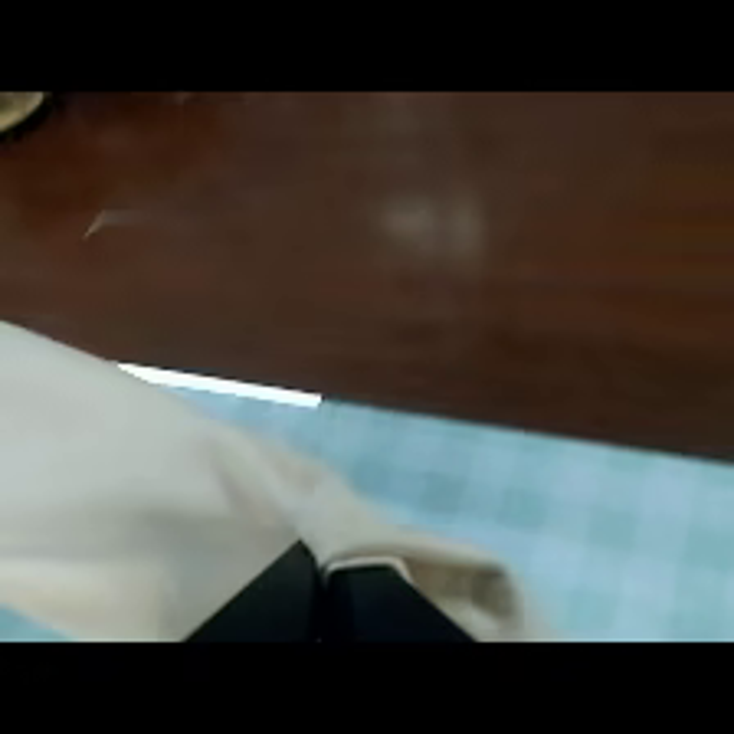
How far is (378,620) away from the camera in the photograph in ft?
0.46

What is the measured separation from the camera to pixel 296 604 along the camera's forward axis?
147 mm

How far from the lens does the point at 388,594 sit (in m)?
0.15

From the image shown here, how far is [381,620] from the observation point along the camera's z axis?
139mm
